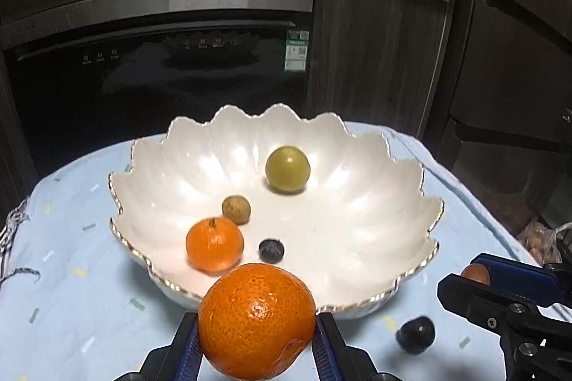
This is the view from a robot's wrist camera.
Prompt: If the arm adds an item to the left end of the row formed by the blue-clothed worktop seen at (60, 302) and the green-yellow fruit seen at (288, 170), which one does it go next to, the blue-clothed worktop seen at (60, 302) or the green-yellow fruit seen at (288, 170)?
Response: The blue-clothed worktop

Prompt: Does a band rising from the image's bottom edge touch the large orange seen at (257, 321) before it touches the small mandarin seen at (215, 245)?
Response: Yes

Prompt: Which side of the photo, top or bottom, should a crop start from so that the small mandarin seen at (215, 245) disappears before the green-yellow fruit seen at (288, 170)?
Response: Bottom

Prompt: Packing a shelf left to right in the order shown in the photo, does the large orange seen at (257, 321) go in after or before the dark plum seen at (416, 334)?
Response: Before

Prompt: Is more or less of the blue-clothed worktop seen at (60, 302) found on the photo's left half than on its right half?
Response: More

